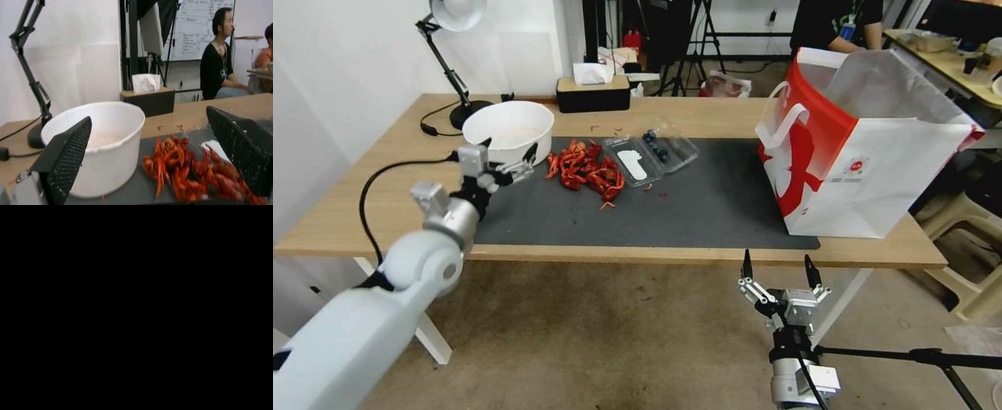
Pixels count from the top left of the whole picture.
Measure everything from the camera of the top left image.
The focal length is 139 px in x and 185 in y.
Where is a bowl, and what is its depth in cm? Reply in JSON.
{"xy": [113, 136], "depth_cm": 40.2}
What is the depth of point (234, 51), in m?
2.699
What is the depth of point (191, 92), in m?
2.920
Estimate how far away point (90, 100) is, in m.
0.601
